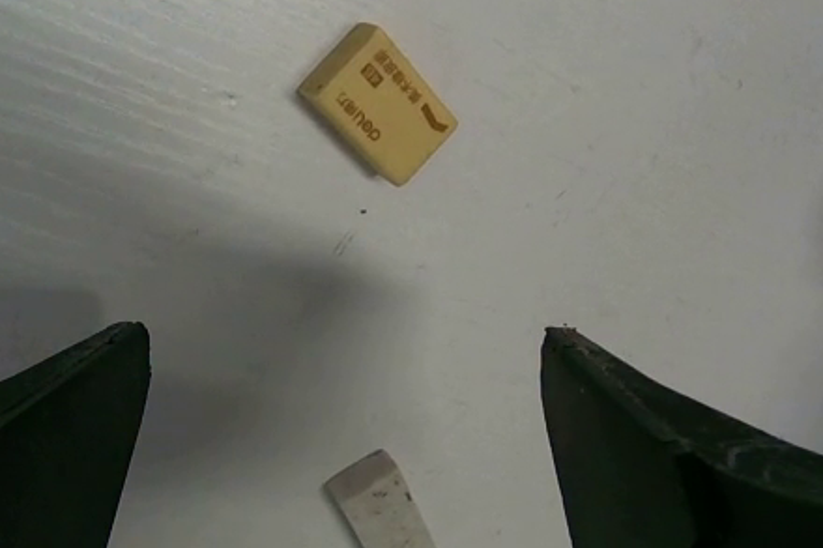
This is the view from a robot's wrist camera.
(1) how much distance between gripper fingers and the small tan rectangular eraser block seen at x=363, y=88
No need to be exact.
Solution: 6 cm
(2) How far is the small grey-white eraser seen at x=367, y=490 from the end of the gripper fingers? No need to be exact.
Solution: 8 cm
